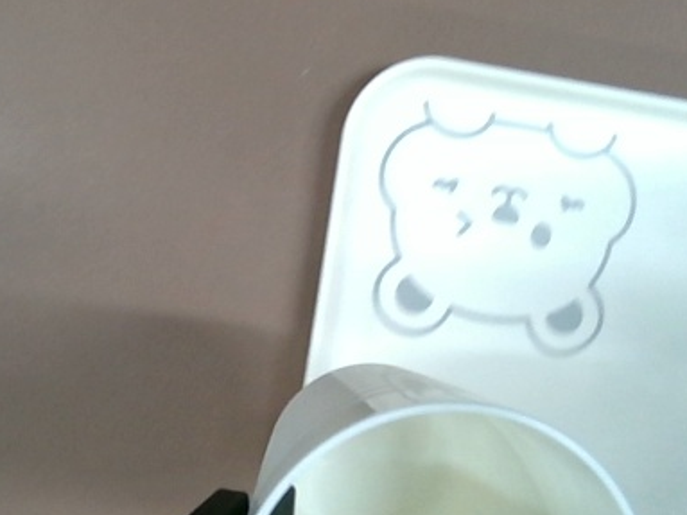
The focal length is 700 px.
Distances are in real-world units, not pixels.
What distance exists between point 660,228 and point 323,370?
0.144 metres

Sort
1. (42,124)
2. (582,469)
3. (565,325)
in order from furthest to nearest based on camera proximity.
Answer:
1. (565,325)
2. (42,124)
3. (582,469)

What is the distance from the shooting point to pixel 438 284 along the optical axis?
0.891 feet

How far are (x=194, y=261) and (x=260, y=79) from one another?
0.238 feet

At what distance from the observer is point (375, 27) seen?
0.268 meters

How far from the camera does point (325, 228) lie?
0.878 feet

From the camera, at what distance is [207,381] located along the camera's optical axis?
0.263 m

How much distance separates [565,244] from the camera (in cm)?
27.8

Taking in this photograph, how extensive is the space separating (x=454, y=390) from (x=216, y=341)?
9.3 centimetres

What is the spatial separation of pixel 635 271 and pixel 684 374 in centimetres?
4.7

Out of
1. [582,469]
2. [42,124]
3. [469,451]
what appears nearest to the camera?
[582,469]

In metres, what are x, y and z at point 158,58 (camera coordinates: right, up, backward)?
(-0.069, 0.074, -0.257)

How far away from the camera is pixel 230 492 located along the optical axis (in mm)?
153

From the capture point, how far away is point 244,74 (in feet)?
0.859

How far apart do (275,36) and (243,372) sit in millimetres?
128

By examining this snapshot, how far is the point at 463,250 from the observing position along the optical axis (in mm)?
272

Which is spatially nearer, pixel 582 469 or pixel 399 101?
pixel 582 469

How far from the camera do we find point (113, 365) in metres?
0.258

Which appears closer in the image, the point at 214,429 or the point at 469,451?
the point at 469,451

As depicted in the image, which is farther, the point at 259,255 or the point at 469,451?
the point at 259,255

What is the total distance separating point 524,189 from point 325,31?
0.097 m

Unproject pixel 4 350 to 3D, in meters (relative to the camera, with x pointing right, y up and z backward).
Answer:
(-0.128, -0.035, -0.252)

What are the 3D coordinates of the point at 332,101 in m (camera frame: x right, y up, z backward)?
(-0.005, 0.059, -0.267)
